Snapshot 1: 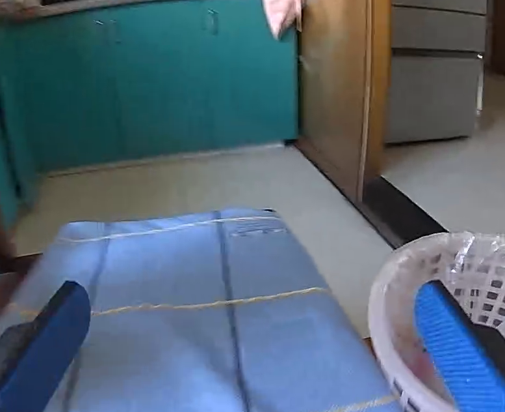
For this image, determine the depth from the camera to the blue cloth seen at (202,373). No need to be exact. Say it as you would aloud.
Twelve inches
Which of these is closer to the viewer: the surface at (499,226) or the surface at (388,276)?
The surface at (388,276)
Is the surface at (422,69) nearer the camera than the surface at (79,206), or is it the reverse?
The surface at (79,206)
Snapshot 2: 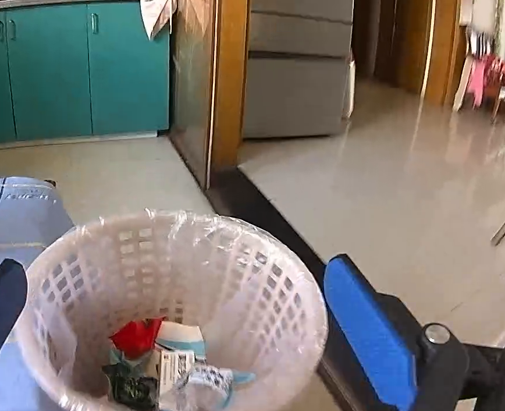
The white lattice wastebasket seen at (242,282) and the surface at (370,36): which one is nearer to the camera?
The white lattice wastebasket seen at (242,282)
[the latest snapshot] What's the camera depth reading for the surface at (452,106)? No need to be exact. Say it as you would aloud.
One hundred forty-four inches
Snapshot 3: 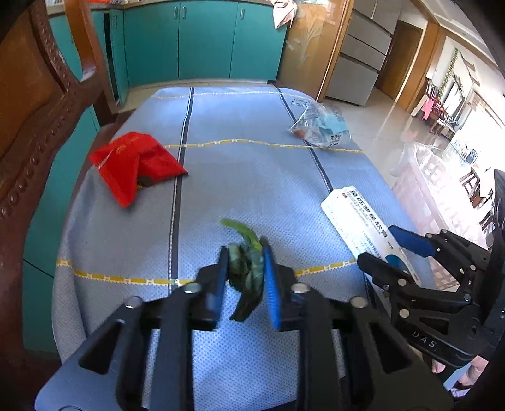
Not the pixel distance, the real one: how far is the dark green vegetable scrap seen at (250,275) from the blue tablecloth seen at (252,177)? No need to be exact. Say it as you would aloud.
Four inches
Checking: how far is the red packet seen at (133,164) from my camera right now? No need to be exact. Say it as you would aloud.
Six inches
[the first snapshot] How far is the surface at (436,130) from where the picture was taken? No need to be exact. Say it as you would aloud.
Seventy-four inches
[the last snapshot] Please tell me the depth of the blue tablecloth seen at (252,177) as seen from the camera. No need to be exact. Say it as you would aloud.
Seven inches
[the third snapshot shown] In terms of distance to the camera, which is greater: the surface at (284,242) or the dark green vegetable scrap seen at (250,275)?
The surface at (284,242)
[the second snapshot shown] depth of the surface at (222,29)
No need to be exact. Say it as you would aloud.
Forty-eight inches
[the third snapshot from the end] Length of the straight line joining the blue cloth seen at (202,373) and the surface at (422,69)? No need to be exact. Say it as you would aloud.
Seventy-one inches
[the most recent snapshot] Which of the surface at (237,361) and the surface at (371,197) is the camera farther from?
The surface at (371,197)
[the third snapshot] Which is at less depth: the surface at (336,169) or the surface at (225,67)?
The surface at (336,169)
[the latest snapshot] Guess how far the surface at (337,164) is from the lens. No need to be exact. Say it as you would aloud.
Nine inches
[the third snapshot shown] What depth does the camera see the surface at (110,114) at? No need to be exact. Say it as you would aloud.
Nine inches
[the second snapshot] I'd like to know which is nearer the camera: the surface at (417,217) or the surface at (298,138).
The surface at (417,217)
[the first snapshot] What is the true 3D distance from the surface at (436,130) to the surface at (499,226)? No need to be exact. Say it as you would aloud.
Thirty-one inches
